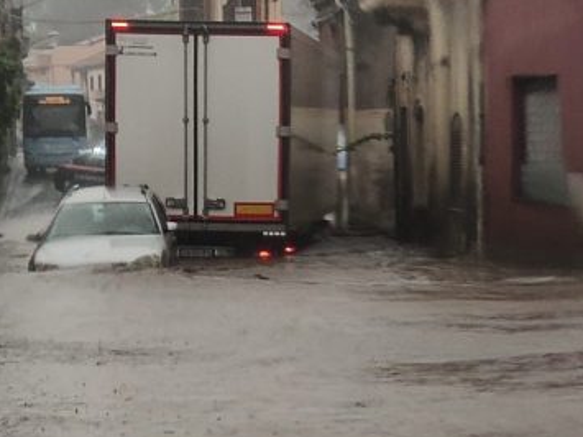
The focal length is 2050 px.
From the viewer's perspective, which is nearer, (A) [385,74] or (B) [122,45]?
(B) [122,45]

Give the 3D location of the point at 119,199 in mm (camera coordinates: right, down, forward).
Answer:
(-1918, -211, 22894)

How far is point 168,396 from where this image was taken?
39.0ft

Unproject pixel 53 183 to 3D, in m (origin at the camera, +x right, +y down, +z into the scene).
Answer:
(-7.72, -1.15, 66.73)

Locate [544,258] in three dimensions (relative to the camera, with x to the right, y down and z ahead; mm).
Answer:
(3058, 488, 24715)

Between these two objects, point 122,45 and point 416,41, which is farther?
point 416,41

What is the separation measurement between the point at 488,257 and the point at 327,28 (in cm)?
1621

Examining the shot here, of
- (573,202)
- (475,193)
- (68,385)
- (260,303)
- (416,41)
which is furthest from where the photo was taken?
(416,41)

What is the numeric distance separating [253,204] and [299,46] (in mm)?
3989

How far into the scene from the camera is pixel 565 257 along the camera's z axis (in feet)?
77.9

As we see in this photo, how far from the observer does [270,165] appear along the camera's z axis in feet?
87.1

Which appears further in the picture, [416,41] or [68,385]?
[416,41]

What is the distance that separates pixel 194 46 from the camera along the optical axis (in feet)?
85.6

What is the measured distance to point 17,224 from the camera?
51.1 m

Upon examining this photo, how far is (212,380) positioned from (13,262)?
1829 centimetres

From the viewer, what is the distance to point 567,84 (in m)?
23.6

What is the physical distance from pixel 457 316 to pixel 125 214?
6.27 meters

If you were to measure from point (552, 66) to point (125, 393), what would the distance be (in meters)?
13.2

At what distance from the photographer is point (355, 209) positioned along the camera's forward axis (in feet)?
133

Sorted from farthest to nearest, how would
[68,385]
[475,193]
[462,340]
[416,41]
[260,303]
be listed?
[416,41]
[475,193]
[260,303]
[462,340]
[68,385]

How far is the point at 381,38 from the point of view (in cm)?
4010

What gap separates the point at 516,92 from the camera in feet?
86.8

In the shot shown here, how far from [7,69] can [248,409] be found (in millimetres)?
35479
